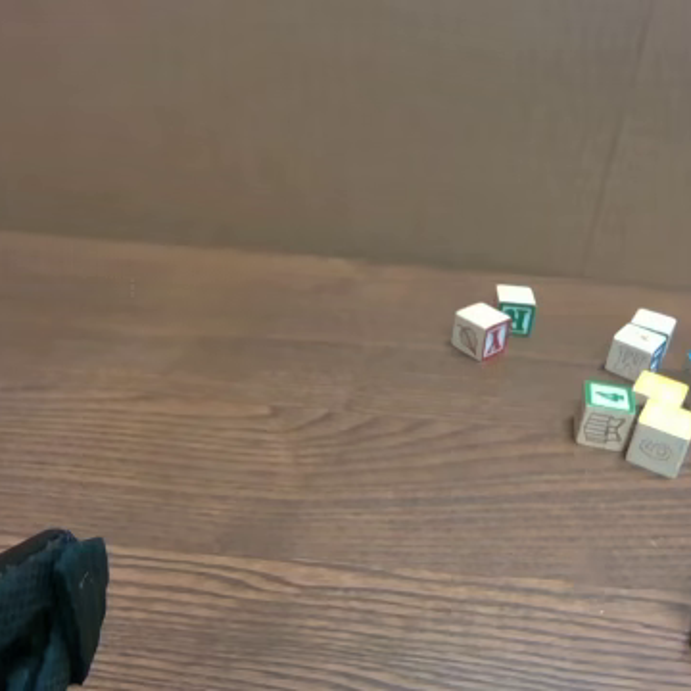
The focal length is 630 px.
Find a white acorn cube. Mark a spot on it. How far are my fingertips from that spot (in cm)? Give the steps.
Where the fingertips would meet: pixel (385, 568), depth ~ 9.5 cm
White acorn cube: pixel (480, 323), depth ~ 46.0 cm
Ahead = object depth - fingertip depth = 46.0 - 9.5 = 36.5 cm
Right of the fingertips ~ 6.6 cm
Down from the fingertips ~ -5.1 cm
Distance = sqrt(ahead**2 + right**2 + down**2) = sqrt(36.5**2 + 6.6**2 + (-5.1)**2) = 37.4 cm
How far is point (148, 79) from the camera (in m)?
0.56
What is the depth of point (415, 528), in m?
0.32
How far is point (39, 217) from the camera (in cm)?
64.4
